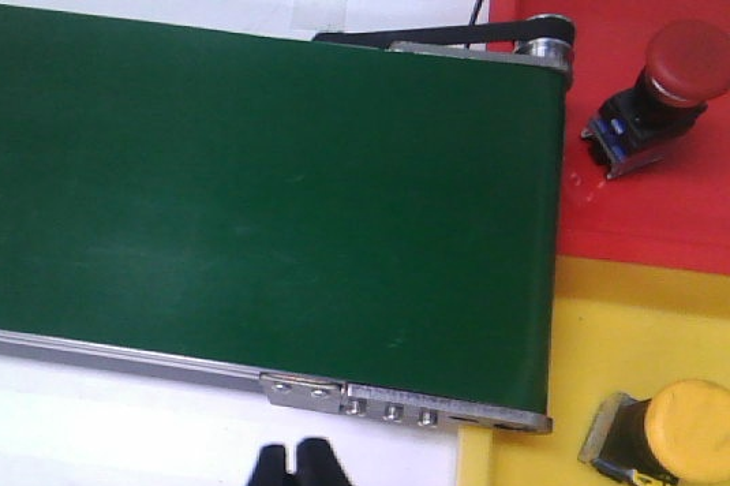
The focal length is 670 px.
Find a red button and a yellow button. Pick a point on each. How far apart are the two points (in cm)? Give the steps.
Red button: at (689, 53), depth ≈ 28.5 cm
Yellow button: at (689, 412), depth ≈ 24.8 cm
Gap across the image ≈ 14.7 cm
Depth gap = 28.5 - 24.8 = 3.7 cm
Straight-line distance = √(gap across the image² + depth gap²) = √(14.7² + 3.7²) = 15.2 cm
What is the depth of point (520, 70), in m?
0.293
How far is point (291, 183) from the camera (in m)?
0.283
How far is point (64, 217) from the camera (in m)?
0.281
